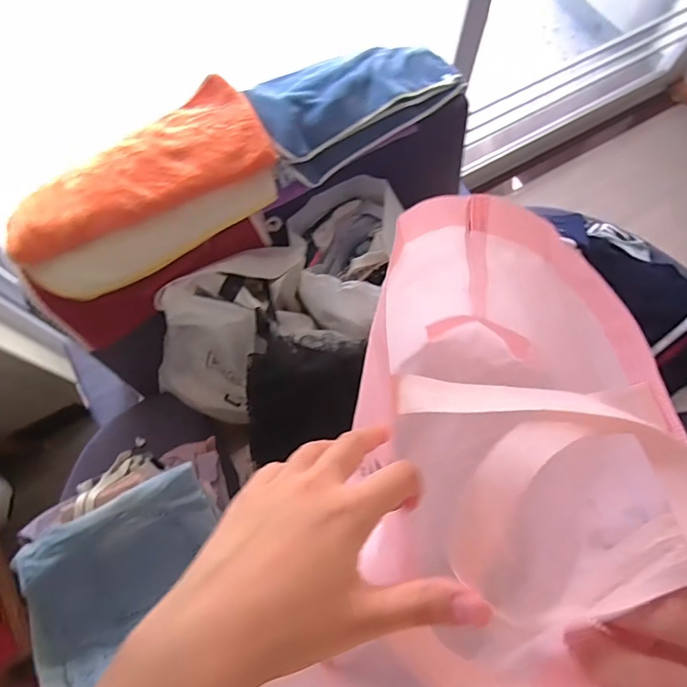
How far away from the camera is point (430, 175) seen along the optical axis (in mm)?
815

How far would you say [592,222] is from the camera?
2.825 feet

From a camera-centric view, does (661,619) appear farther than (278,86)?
No

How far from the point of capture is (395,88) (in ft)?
2.337

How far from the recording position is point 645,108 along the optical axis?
64.56 inches

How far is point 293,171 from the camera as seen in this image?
2.263ft

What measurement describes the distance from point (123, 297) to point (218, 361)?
0.177 m

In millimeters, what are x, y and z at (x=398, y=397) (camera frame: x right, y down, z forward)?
(32, 31, 270)

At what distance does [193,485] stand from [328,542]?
0.483 metres

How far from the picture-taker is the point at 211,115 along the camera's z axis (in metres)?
0.667

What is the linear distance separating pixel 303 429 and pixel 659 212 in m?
1.746

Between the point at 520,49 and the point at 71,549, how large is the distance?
7.114 feet

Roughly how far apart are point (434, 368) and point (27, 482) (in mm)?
1186

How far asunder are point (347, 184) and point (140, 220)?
358mm

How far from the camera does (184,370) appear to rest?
2.616ft

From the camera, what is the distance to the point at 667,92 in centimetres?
158.4

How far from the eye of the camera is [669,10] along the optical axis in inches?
58.62

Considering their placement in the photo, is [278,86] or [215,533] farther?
[278,86]

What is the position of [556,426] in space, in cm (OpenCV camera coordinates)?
(9.6, 3.7, 21.0)

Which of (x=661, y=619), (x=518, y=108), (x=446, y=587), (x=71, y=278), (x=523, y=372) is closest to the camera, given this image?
(x=661, y=619)

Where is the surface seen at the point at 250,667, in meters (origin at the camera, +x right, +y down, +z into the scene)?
(-0.036, 0.125, 0.180)

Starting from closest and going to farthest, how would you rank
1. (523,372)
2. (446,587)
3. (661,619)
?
(661,619)
(446,587)
(523,372)

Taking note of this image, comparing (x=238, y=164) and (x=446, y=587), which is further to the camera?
(x=238, y=164)
